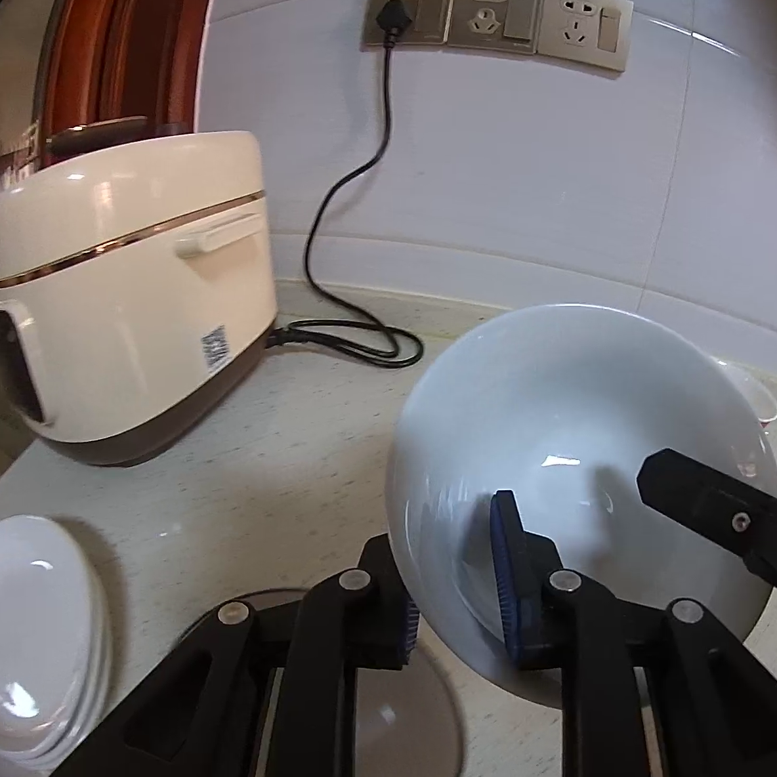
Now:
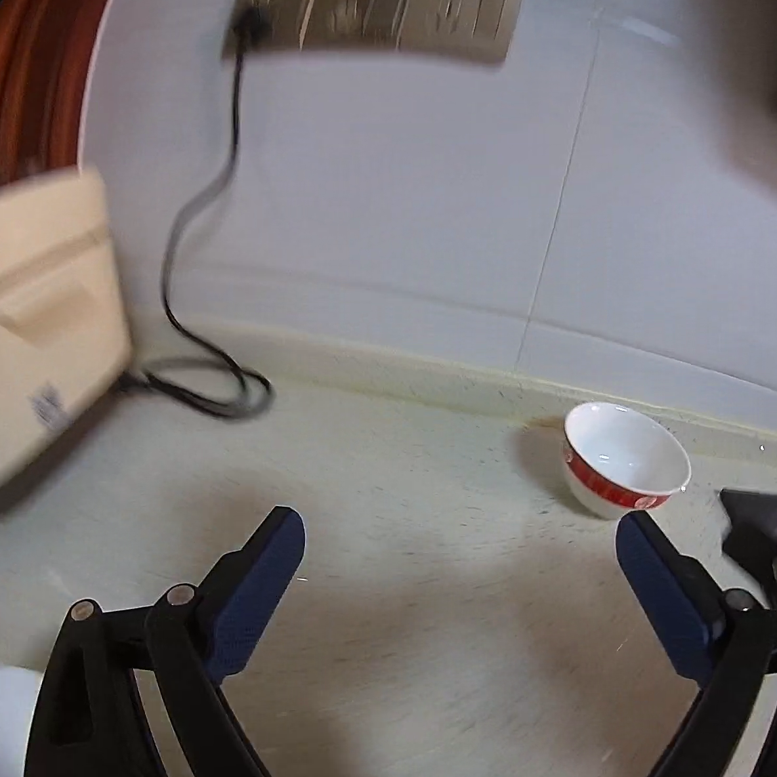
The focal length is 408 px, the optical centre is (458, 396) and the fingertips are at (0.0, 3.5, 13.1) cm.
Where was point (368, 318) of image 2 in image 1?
[509, 282]
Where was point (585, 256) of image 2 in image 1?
[687, 237]
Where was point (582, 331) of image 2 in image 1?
[685, 298]
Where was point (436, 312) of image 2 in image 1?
[567, 278]
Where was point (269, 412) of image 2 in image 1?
[422, 361]
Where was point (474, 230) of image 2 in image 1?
[601, 211]
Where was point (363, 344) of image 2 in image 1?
[503, 305]
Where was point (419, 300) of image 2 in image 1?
[554, 268]
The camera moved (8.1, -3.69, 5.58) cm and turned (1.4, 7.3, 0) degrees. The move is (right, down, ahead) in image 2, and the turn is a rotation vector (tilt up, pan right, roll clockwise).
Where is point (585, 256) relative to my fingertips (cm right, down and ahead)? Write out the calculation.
Same point in image 1: (687, 237)
Lens distortion: too large to triangulate
Estimated depth ≈ 31.9 cm
Right of the camera ≈ 10.8 cm
Down from the camera ≈ -11.9 cm
Offset = (right, down, depth) - fingertips = (10.8, -11.9, 31.9) - (0.0, 3.5, 13.1) = (10.8, -15.4, 18.8) cm
Is that point where the fingertips would close? no
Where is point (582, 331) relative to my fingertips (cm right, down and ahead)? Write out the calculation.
Same point in image 1: (685, 298)
Lens distortion: too large to triangulate
Estimated depth ≈ 35.4 cm
Right of the camera ≈ 11.2 cm
Down from the camera ≈ -5.9 cm
Offset = (right, down, depth) - fingertips = (11.2, -5.9, 35.4) - (0.0, 3.5, 13.1) = (11.2, -9.4, 22.3) cm
Is that point where the fingertips would close? no
